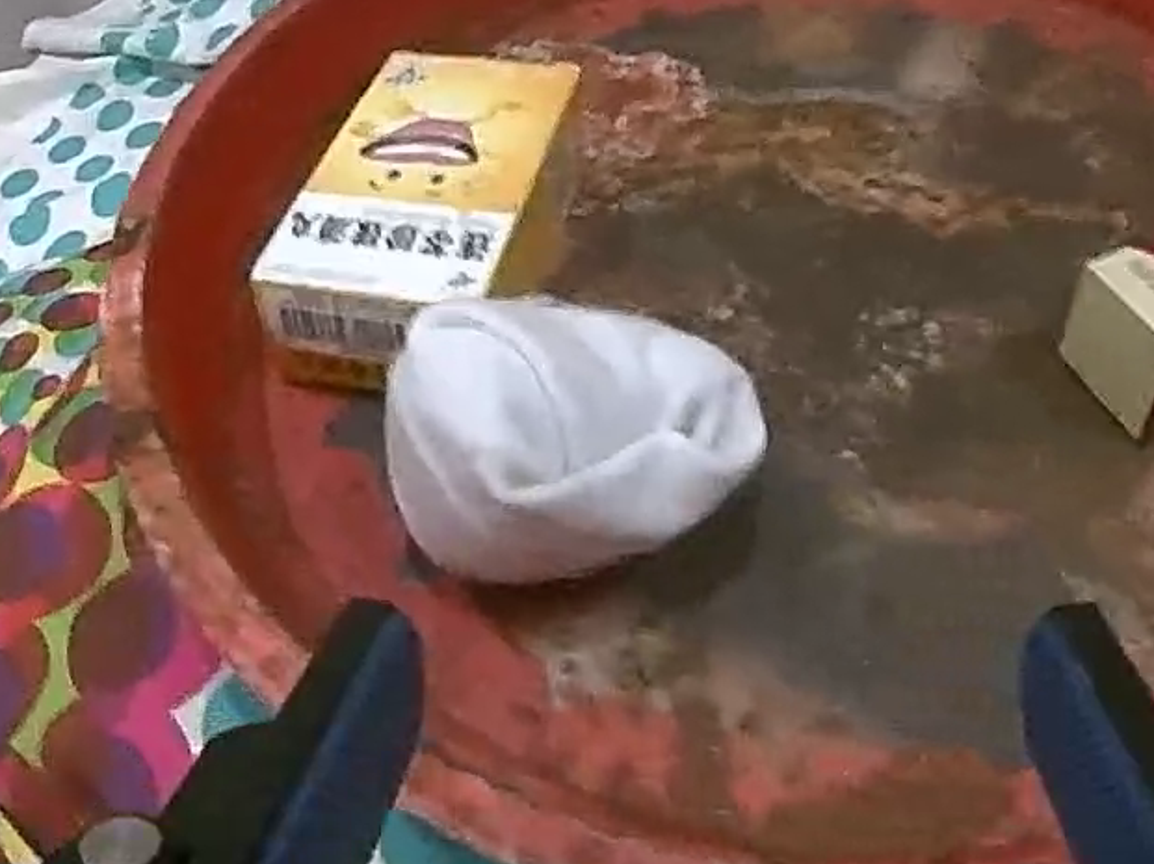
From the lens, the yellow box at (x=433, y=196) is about 235 millimeters away.
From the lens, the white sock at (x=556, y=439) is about 172 millimeters away.
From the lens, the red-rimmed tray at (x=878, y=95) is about 314 millimeters away.
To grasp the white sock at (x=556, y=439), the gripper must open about 62 millimeters.
